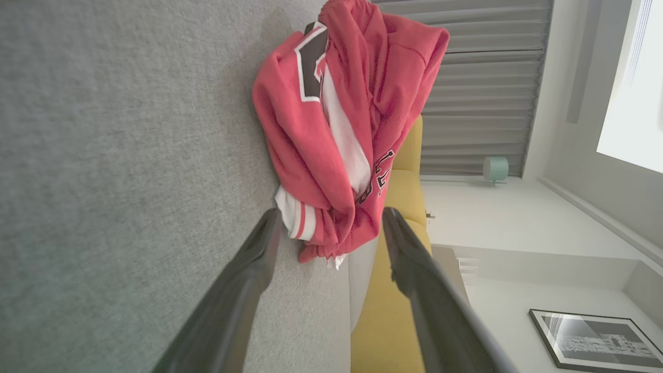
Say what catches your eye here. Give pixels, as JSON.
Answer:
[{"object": "garment", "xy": [336, 129]}]

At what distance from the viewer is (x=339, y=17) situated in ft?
0.486
